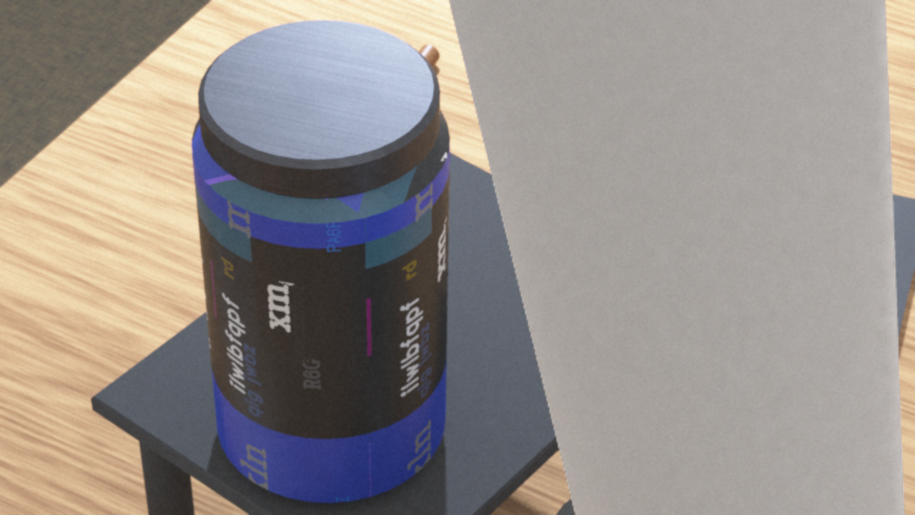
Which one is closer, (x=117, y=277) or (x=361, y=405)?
(x=361, y=405)

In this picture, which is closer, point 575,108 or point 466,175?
point 575,108

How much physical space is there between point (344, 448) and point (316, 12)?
40.9cm

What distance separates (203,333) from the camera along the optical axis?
29.78 inches

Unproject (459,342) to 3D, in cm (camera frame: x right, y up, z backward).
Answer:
(0.1, -3.1, -75.5)

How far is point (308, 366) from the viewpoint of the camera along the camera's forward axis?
2.120ft

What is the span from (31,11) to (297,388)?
77.55 inches

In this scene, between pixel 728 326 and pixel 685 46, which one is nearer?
pixel 685 46

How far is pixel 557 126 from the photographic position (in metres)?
0.375

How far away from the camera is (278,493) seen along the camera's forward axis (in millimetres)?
691

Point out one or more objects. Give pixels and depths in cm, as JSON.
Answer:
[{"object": "jar", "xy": [324, 257], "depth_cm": 61.5}]

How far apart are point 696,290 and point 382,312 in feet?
0.814

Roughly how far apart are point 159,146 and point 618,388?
556mm

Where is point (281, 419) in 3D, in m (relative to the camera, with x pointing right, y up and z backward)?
(-0.057, -0.052, -0.665)

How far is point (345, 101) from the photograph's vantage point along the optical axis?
617 mm

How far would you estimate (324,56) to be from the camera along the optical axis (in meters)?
0.634

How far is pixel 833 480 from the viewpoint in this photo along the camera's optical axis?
1.501 feet

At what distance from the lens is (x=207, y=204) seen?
626 millimetres
